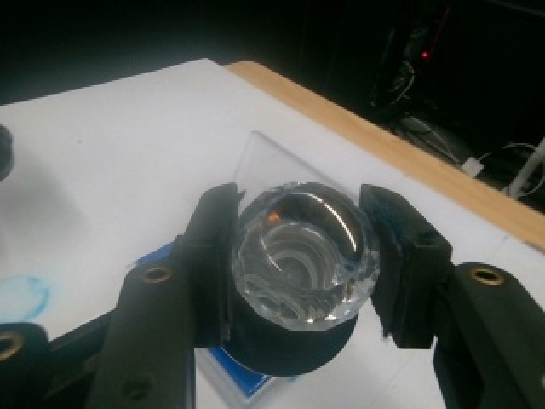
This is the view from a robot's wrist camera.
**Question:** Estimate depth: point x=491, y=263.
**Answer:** The depth is 13.5 inches.

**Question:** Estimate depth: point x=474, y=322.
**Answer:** The depth is 2.4 inches.

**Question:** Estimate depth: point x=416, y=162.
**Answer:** The depth is 19.3 inches.

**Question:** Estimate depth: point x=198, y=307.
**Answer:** The depth is 3.0 inches.

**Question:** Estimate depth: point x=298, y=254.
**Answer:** The depth is 3.4 inches.

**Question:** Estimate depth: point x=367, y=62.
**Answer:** The depth is 57.8 inches.

